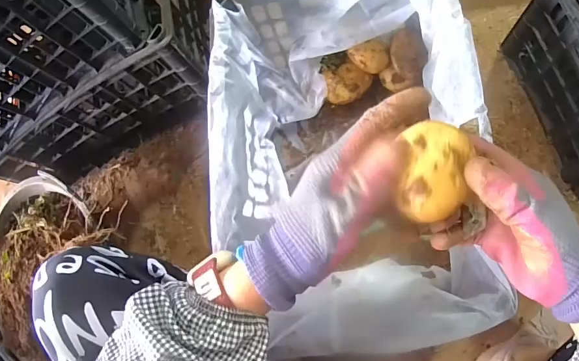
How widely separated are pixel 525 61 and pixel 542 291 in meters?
0.643

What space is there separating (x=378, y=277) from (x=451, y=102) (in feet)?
0.900

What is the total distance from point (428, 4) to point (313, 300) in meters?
0.456

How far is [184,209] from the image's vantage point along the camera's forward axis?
79.8 centimetres

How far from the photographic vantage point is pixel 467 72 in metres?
0.462

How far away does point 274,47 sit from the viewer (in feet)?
2.339

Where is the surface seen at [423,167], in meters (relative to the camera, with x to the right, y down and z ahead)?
(0.079, -0.008, 0.228)

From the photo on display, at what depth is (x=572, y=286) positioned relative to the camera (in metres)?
0.206

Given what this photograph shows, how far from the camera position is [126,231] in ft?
2.802

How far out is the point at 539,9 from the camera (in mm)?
570

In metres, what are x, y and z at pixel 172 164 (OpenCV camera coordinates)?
(-0.252, -0.038, 0.833)

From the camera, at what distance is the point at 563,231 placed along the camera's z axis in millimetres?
215

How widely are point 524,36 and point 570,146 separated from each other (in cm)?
24.0

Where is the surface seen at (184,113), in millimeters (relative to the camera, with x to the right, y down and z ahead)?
(-229, -145, 835)

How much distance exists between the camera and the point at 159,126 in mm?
842

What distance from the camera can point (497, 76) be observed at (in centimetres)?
75.3
